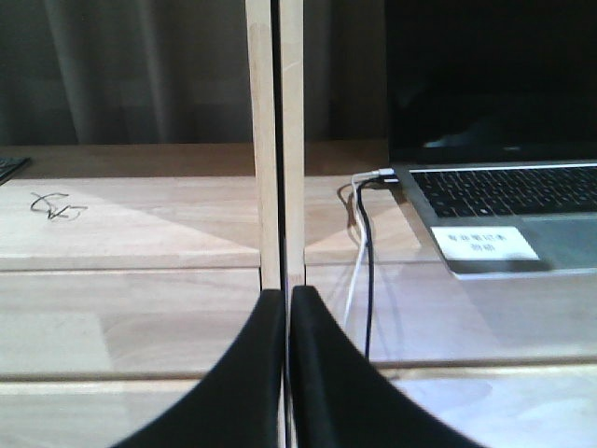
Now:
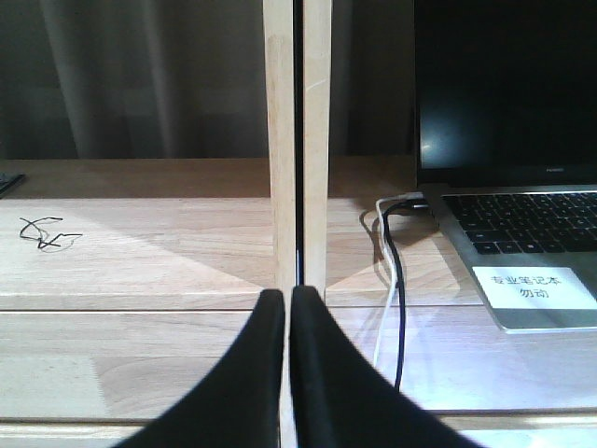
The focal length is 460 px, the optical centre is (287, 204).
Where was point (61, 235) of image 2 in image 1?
[68, 208]
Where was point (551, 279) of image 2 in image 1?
[499, 236]
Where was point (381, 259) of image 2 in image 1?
[353, 224]
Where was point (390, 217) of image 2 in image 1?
[363, 190]
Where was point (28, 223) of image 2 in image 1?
[38, 198]
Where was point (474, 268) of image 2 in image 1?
[432, 228]
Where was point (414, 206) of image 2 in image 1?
[385, 181]
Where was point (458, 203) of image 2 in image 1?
[424, 178]
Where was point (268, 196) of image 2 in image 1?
[253, 171]
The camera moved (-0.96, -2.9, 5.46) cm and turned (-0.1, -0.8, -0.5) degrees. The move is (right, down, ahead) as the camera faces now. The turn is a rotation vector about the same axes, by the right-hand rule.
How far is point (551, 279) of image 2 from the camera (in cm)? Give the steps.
Same point in image 1: (499, 236)
Lens distortion: small
With the camera's turn undone = (499, 236) rotated by (0.1, 0.8, 0.5) degrees = (507, 237)
Shift in x = 507 - 551 = -44 px
Pixels from centre = 507 - 287 = 220 px
Depth = (focal length · move right - pixels from centre · move ahead) / shift = (460 · (-0.96) - 220 · 5.46) / (-44) = (-441.6 - 1201.2) / (-44) = -1642.8 / (-44) = 37.3 cm
